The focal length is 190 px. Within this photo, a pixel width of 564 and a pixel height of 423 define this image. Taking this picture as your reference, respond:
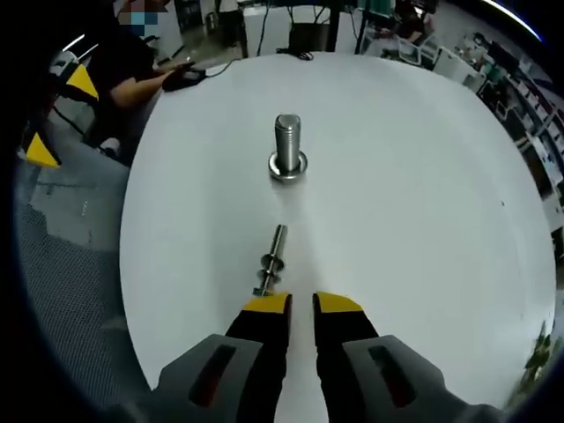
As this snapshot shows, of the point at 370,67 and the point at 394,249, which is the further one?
the point at 370,67

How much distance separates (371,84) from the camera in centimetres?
27.4

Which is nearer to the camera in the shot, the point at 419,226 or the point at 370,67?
the point at 419,226

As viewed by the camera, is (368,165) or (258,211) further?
(368,165)

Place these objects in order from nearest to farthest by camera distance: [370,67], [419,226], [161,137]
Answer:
[419,226], [161,137], [370,67]

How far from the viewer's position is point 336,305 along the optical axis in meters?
0.088

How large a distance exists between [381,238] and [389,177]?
72 mm

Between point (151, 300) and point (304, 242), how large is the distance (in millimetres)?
165

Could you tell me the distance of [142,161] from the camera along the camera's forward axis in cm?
19.4

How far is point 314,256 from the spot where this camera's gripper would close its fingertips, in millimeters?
30

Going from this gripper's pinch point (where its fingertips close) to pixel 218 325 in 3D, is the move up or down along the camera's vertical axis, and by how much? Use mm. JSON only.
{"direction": "down", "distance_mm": 41}

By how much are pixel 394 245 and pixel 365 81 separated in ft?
1.015

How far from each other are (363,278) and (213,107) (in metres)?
0.296

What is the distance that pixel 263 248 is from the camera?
15.3 centimetres

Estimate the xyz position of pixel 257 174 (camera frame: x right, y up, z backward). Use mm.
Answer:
(-37, 35, -182)

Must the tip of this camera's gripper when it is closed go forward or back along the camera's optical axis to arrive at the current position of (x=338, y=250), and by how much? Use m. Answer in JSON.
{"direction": "forward", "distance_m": 0.025}

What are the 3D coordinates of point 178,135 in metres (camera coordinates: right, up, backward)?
(-0.164, 0.106, -0.211)

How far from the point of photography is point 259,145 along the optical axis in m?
0.198

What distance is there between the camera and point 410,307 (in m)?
0.130

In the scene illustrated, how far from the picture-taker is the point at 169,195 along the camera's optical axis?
172mm

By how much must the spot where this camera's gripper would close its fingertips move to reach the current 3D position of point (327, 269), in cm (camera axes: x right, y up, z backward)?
(1.6, 0.7, -1.9)

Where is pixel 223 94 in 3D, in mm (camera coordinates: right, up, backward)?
(-117, 191, -248)

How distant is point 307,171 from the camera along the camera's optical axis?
0.185 metres

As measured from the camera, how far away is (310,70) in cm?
28.6

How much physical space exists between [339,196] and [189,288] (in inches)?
6.45

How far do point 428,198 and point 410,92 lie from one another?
0.277 m

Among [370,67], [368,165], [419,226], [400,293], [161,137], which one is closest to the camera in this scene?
[400,293]
